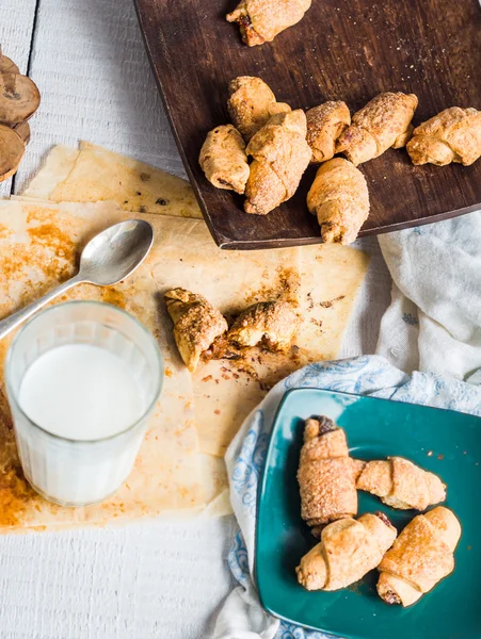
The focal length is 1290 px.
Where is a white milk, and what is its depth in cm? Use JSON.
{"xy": [80, 416], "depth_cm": 63.2}
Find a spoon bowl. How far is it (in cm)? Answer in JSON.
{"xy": [115, 252], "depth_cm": 75.0}
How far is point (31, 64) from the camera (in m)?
0.810
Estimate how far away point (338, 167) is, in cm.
73.7
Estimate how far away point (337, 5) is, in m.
0.802
